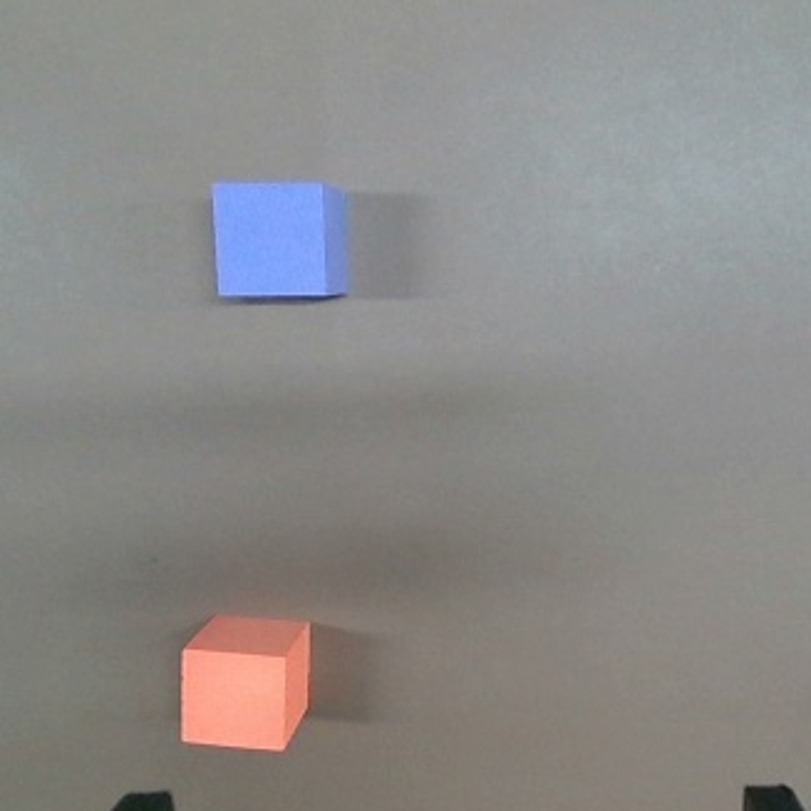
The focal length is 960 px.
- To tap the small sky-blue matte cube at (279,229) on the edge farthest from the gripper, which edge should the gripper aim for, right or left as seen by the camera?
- Left
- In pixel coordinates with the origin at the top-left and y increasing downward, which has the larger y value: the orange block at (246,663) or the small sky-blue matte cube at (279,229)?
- The orange block
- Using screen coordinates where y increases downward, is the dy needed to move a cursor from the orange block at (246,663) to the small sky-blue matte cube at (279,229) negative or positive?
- Negative
